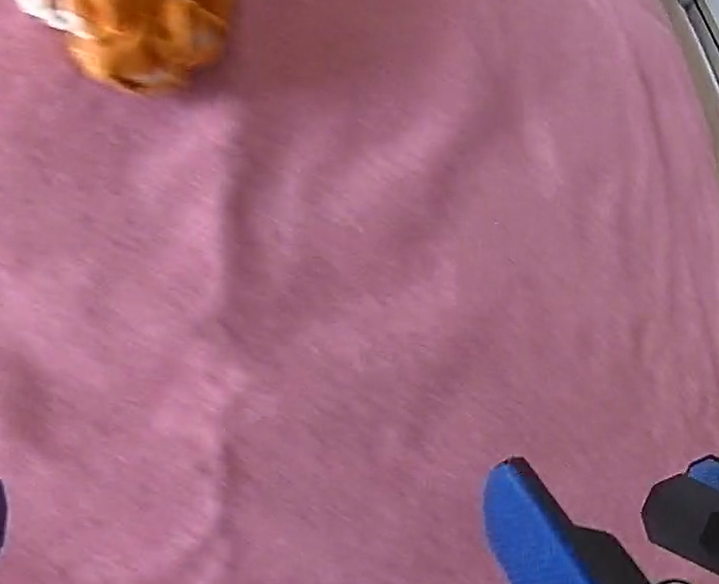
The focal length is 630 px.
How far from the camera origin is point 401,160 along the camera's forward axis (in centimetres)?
26.4

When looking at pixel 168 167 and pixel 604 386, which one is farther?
pixel 604 386

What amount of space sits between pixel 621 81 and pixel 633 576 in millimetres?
350

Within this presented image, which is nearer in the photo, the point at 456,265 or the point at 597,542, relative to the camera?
the point at 597,542

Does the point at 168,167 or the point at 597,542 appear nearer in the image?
the point at 597,542

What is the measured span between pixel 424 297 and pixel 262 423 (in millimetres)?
83

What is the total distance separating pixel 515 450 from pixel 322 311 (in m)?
0.100

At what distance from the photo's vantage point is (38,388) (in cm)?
18.4

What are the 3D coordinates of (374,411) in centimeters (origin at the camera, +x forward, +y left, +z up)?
(22.9, -0.6, -4.3)

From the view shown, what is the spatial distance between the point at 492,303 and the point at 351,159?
0.084m

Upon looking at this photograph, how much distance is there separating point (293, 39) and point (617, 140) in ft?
0.639

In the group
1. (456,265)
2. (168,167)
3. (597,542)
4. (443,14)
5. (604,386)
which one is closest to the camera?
(597,542)

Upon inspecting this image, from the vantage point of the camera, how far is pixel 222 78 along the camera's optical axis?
0.786 feet

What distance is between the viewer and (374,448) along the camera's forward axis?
8.84 inches

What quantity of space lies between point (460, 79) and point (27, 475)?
0.831 ft

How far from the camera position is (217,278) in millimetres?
217

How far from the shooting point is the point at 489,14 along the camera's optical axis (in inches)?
12.66

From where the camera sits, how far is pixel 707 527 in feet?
0.433

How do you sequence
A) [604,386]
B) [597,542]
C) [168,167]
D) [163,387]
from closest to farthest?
[597,542]
[163,387]
[168,167]
[604,386]

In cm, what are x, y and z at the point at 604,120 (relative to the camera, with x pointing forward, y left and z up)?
(33.7, -14.4, 9.7)

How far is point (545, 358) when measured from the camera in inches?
10.65

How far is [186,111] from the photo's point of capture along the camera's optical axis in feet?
0.755

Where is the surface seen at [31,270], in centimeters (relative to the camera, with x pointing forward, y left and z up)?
(19.2, 11.0, 0.7)
